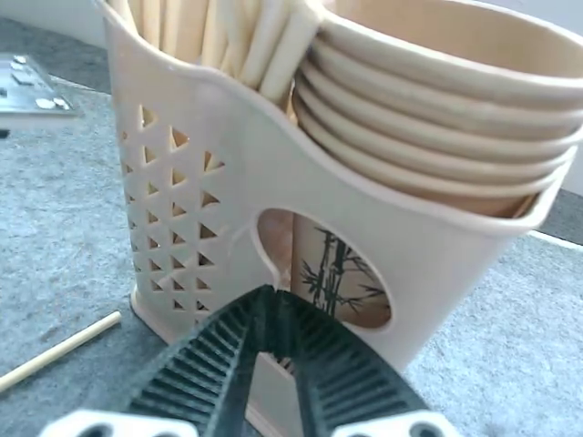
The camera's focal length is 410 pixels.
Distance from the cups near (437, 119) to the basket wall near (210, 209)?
3.3 inches
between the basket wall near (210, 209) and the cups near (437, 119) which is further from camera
the basket wall
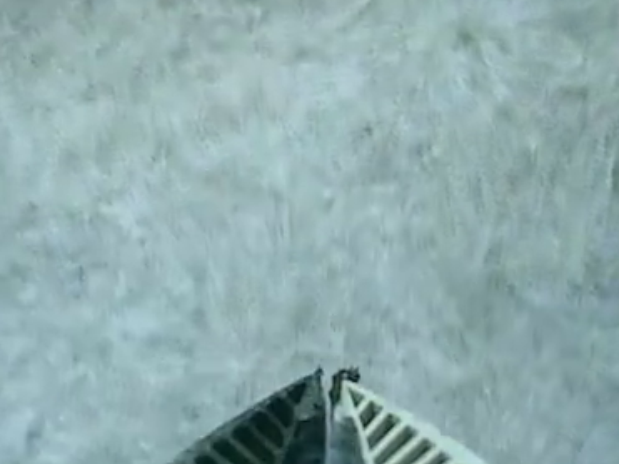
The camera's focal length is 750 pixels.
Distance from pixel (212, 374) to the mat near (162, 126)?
3.1 inches
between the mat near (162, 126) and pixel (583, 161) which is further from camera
the mat near (162, 126)
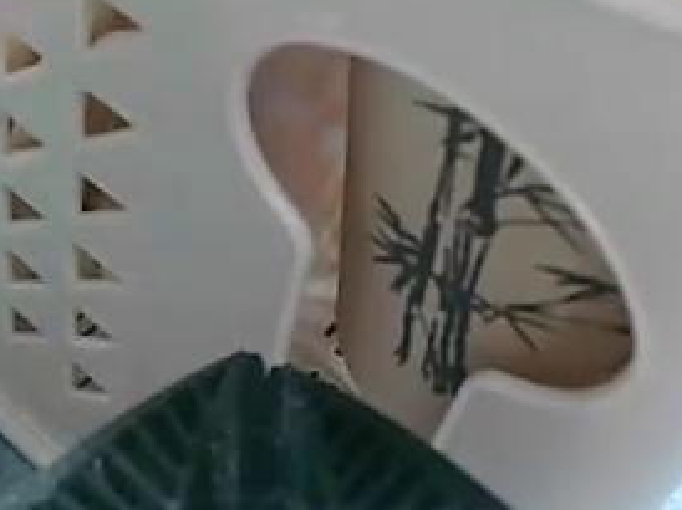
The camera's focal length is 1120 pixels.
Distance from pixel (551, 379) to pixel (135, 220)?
2.4 inches
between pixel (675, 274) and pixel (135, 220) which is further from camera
pixel (135, 220)
